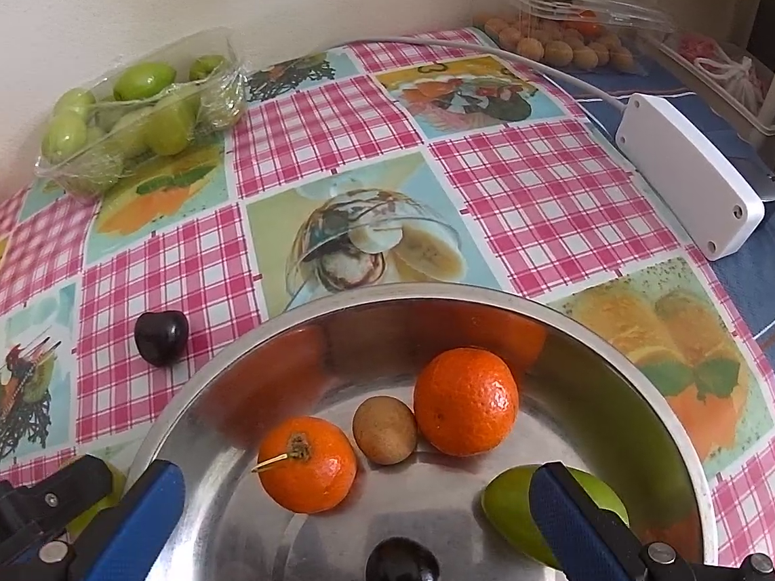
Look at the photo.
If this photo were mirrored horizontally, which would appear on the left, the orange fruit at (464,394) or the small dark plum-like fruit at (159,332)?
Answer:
the orange fruit
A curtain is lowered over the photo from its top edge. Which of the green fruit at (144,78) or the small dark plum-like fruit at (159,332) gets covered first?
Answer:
the green fruit
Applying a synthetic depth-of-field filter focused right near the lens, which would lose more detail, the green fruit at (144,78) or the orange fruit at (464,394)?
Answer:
the green fruit
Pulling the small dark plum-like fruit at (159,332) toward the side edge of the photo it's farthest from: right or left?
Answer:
right
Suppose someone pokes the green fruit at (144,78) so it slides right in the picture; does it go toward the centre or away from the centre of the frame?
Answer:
toward the centre
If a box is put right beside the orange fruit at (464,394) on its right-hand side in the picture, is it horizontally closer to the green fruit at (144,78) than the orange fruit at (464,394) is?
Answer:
no
